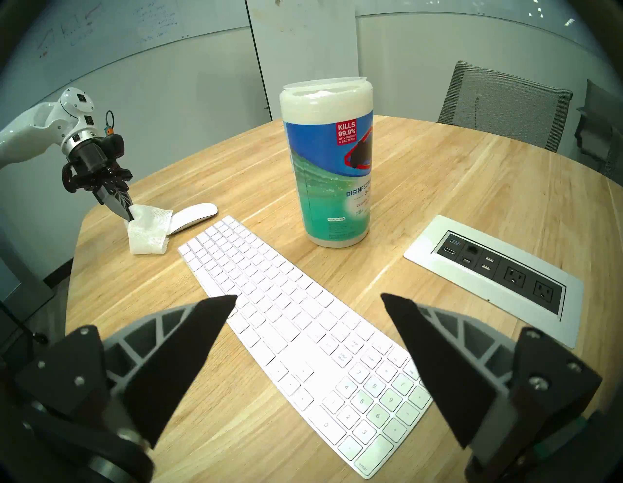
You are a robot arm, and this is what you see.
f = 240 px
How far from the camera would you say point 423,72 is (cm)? about 200.8 cm
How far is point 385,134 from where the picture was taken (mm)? about 675 mm
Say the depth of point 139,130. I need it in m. about 1.536 m
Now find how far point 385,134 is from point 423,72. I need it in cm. about 202.5 cm
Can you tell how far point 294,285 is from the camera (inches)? about 12.1 in
